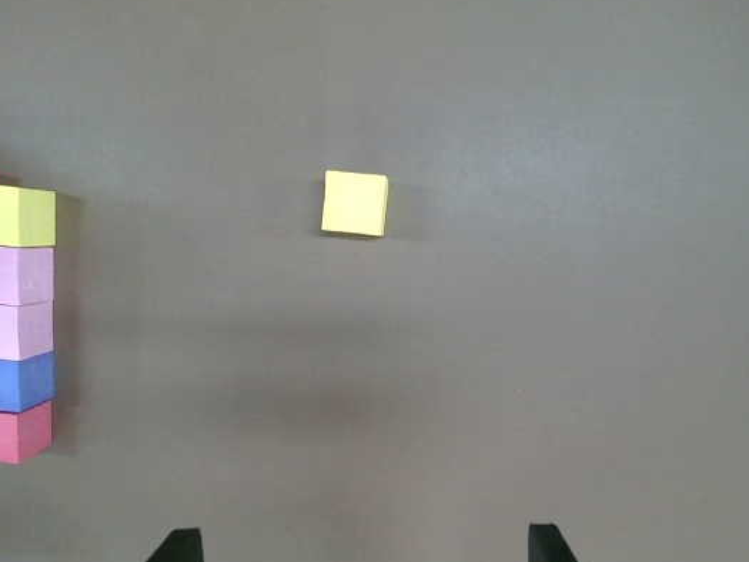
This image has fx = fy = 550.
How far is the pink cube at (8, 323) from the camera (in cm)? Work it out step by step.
True size ≈ 5.9 cm
Endpoints: (8, 305), (8, 358)
Size in the image = 358 − 305 = 53 px
Depth = focal length × true size ÷ size in the image = 550 × 5.9 ÷ 53 = 61.2 cm
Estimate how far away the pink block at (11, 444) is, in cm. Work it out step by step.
True size ≈ 5.9 cm
Endpoints: (8, 412), (13, 462)
Size in the image = √((13 − 8)² + (462 − 412)²) = 50 px
Depth = focal length × true size ÷ size in the image = 550 × 5.9 ÷ 50 = 64.9 cm
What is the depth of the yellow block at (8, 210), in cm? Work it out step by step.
True size ≈ 6.0 cm
Endpoints: (5, 244), (11, 187)
Size in the image = √((11 − 5)² + (244 − 187)²) = 57 px
Depth = focal length × true size ÷ size in the image = 550 × 6.0 ÷ 57 = 57.9 cm
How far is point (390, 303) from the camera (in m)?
0.640
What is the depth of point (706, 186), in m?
0.602
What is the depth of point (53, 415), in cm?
68.2
